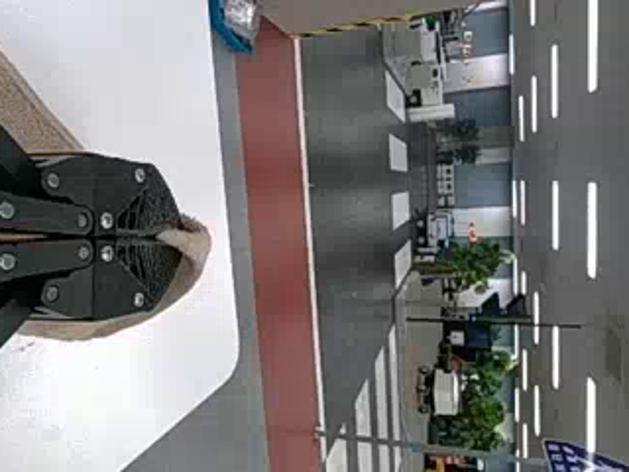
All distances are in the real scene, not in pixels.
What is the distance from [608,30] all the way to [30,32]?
619.5cm

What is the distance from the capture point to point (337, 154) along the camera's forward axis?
156.05 inches

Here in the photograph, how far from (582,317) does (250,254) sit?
5.795 meters

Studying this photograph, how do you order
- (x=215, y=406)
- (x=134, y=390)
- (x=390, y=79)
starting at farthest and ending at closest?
1. (x=390, y=79)
2. (x=215, y=406)
3. (x=134, y=390)

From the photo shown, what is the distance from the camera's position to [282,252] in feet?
9.000

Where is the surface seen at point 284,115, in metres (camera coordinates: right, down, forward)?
(-0.201, -0.799, 2.822)

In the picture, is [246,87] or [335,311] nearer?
[246,87]

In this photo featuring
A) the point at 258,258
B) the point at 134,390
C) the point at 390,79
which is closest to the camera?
the point at 134,390

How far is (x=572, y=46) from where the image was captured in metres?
6.386

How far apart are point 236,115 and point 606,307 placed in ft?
16.706

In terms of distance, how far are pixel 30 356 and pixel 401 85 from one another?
8.303m

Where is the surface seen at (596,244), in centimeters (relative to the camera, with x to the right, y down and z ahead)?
(366.3, 11.5, 541.7)

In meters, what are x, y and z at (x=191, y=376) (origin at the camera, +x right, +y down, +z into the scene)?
(-0.133, 0.152, 0.464)

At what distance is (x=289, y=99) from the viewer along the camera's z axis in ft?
9.513

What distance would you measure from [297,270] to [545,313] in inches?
313.99

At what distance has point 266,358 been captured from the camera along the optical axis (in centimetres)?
253.5

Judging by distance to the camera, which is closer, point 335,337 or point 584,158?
point 335,337

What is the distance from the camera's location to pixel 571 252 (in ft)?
22.047

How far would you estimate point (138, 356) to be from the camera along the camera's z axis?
0.395 metres

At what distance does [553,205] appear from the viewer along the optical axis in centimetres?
795.2

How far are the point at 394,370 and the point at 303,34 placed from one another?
4796 millimetres

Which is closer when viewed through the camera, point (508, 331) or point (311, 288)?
point (311, 288)

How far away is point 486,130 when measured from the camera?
13.656m
